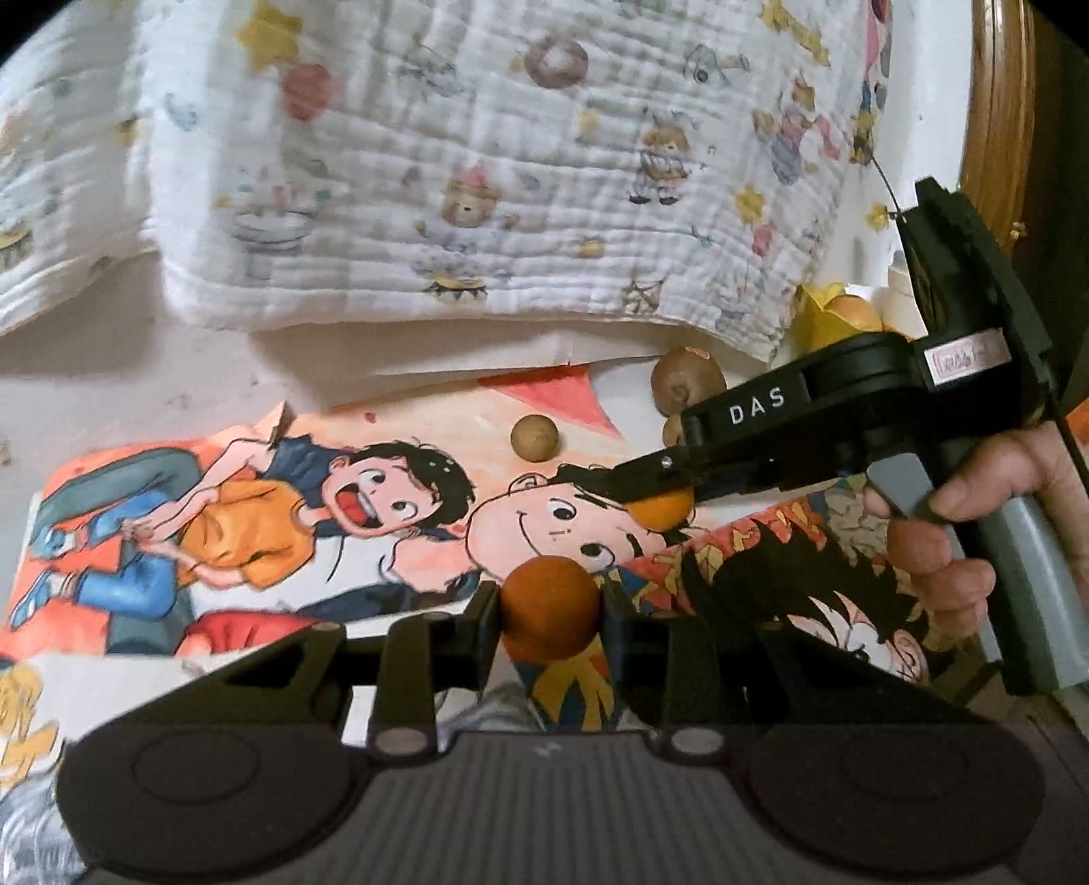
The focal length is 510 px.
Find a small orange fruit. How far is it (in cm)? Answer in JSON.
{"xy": [550, 600], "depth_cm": 13.6}
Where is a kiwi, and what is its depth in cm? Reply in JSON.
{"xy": [686, 376], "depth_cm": 32.8}
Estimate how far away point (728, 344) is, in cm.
36.3
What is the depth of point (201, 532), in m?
0.202
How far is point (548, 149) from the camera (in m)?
0.227
